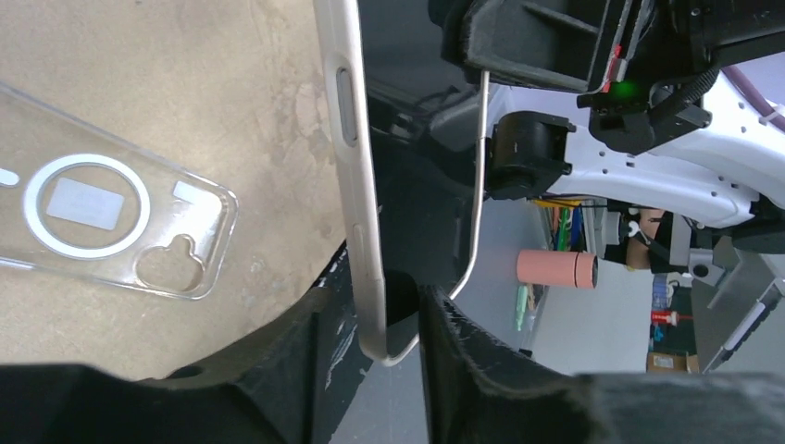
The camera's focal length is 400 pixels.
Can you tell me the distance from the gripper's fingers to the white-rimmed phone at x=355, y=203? Roughly 5 centimetres.
